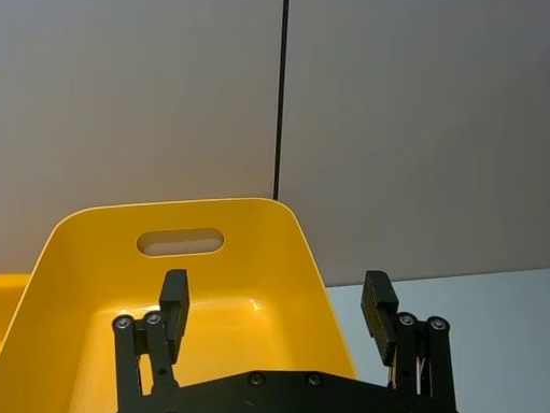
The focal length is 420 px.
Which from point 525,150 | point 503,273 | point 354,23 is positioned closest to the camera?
point 354,23

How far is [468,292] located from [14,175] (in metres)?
0.458

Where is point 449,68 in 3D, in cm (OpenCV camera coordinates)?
(13.8, -11.0, 34.0)

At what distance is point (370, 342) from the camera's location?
16.24 inches

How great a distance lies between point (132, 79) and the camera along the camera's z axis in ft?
0.994

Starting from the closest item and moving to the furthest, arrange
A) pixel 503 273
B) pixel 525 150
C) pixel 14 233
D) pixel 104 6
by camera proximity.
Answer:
pixel 104 6, pixel 14 233, pixel 525 150, pixel 503 273

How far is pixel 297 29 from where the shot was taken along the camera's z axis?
0.994 feet

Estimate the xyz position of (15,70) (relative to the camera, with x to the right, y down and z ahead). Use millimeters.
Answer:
(-183, -96, 285)

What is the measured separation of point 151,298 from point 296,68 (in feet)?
0.854

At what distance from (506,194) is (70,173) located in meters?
0.407

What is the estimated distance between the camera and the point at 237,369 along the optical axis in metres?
0.374

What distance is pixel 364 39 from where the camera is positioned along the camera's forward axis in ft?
1.034

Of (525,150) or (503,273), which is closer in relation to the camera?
(525,150)

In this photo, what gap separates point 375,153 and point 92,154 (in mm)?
239

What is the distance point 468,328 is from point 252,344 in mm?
214

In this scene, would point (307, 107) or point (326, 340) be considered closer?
point (326, 340)

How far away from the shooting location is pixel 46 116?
307 mm

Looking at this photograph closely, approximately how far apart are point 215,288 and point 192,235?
0.067 m

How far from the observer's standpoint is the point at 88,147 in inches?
12.90

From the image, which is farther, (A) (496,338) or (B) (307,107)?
(A) (496,338)

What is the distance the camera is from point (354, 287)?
0.465 meters

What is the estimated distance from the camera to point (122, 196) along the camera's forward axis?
1.175 feet

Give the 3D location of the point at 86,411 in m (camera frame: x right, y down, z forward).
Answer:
(-0.151, 0.164, 0.331)
